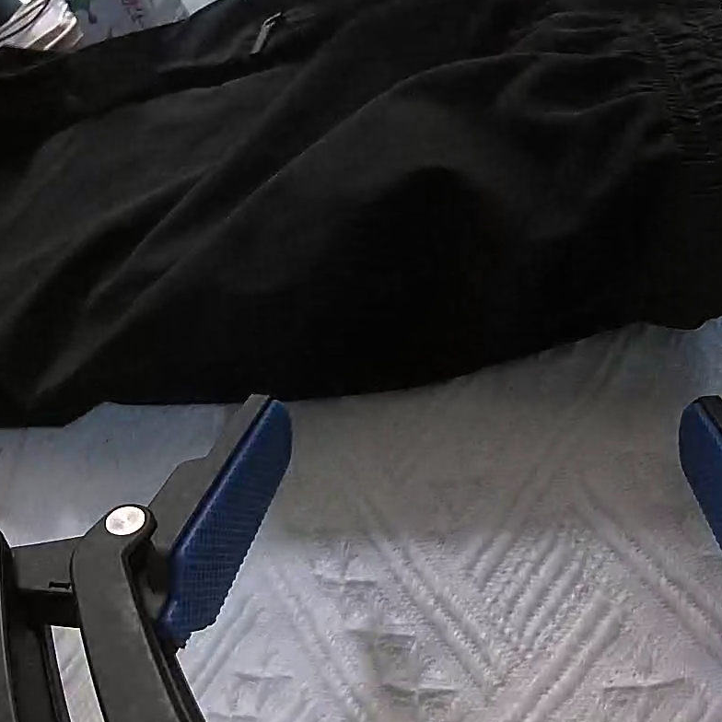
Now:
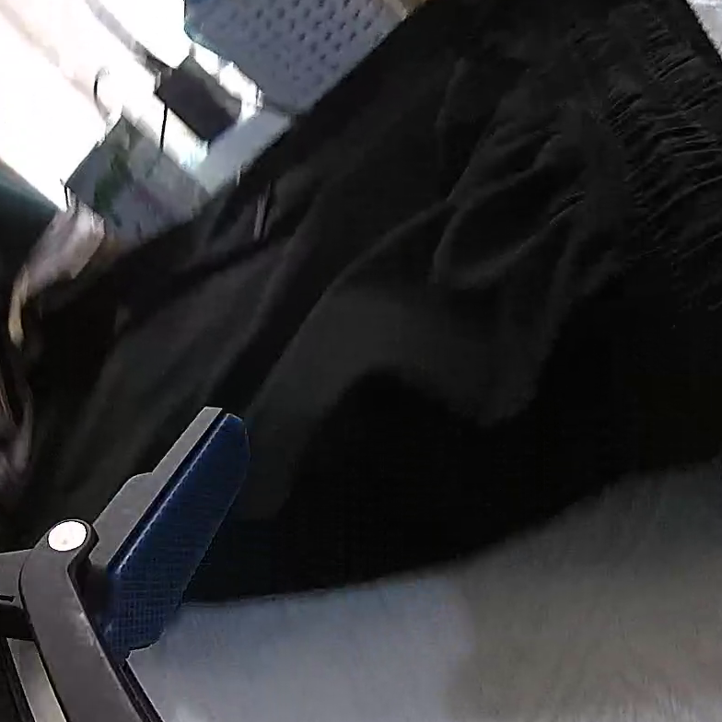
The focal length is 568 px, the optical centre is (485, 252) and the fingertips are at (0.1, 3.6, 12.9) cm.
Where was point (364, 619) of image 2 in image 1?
[316, 439]
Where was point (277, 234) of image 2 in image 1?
[283, 55]
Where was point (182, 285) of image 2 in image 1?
[161, 83]
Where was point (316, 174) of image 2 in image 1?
[331, 13]
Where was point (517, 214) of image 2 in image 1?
[581, 85]
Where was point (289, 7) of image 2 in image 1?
out of view
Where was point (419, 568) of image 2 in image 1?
[386, 392]
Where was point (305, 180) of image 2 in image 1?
[317, 16]
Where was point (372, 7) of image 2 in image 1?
out of view
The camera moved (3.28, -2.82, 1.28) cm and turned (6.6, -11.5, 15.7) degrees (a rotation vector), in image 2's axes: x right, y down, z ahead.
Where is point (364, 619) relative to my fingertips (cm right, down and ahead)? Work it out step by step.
Same point in image 1: (316, 439)
Lens distortion: too large to triangulate
Depth by eye ≈ 13.5 cm
Right of the camera ≈ -3.5 cm
Down from the camera ≈ 10.5 cm
Offset = (right, down, depth) - fingertips = (-3.5, 10.5, 13.5) - (0.1, 3.6, 12.9) = (-3.6, 6.9, 0.6) cm
Is that point where the fingertips would close? no
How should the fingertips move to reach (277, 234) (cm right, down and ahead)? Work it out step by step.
Same point in image 1: (283, 55)
Lens distortion: too large to triangulate
Depth by eye ≈ 26.2 cm
Right of the camera ≈ -10.1 cm
Down from the camera ≈ -0.9 cm
Offset = (right, down, depth) - fingertips = (-10.1, -0.9, 26.2) - (0.1, 3.6, 12.9) = (-10.2, -4.5, 13.3) cm
Is that point where the fingertips would close? no
